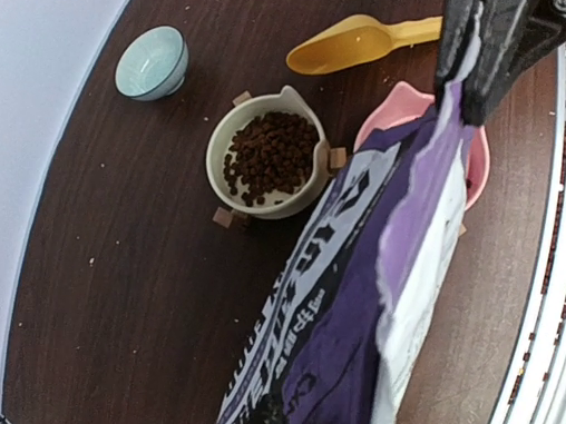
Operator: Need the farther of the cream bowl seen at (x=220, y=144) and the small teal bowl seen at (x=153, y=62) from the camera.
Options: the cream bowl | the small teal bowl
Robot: the small teal bowl
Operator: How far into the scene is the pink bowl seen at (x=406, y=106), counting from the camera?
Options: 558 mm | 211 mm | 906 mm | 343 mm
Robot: 343 mm
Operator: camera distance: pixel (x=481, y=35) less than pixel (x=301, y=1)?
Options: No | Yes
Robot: Yes
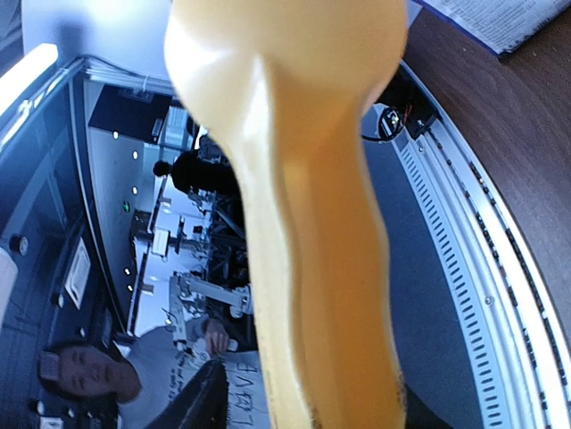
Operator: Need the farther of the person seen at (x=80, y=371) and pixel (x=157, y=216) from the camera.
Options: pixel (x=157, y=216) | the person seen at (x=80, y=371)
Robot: pixel (x=157, y=216)
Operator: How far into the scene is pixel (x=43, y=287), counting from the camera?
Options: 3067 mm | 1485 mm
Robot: 3067 mm
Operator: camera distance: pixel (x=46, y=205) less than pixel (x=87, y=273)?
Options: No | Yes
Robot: Yes
